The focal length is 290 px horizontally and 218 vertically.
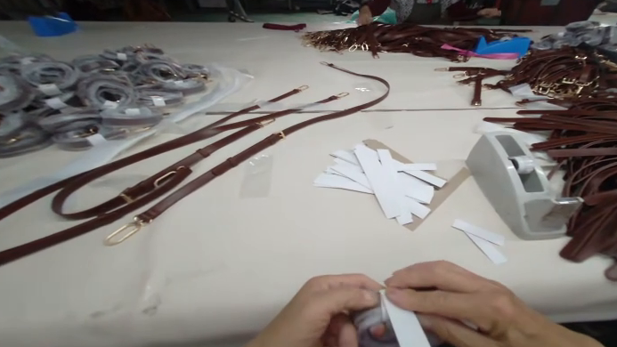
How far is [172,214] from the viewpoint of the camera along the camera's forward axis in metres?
0.49

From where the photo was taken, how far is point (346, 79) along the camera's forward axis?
880 mm

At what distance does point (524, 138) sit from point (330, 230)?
0.49m

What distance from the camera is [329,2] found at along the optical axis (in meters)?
4.75

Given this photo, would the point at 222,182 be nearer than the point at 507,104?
Yes

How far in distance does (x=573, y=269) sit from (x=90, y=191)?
0.73 meters

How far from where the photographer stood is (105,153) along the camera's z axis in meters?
0.62

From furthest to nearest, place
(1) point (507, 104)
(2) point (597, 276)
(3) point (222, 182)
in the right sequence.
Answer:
(1) point (507, 104)
(3) point (222, 182)
(2) point (597, 276)

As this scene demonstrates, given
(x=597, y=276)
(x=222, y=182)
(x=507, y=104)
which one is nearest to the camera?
(x=597, y=276)

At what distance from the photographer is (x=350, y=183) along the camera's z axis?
0.50 meters

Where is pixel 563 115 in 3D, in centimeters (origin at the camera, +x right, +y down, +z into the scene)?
(58.3, -17.2, 53.9)

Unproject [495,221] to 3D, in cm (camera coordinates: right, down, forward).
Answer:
(28.8, 10.0, 41.2)

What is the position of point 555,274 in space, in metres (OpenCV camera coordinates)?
(0.318, 0.174, 0.342)

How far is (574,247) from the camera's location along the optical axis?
1.122ft

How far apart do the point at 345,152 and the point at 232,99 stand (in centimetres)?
39.7

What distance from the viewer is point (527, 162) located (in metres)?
0.39

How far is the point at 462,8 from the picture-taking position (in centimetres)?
148.1

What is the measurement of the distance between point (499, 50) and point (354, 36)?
2.006 feet

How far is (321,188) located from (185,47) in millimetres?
1036

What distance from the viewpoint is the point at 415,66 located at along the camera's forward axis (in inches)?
37.01

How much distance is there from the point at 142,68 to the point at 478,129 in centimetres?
93.5
